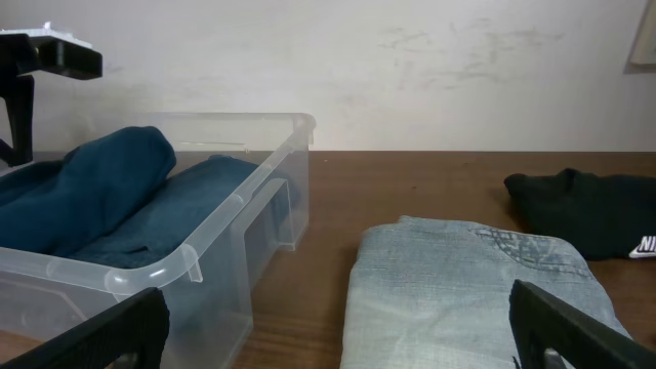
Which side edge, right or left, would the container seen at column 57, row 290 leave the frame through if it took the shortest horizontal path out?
left

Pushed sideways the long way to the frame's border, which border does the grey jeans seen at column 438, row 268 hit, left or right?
left

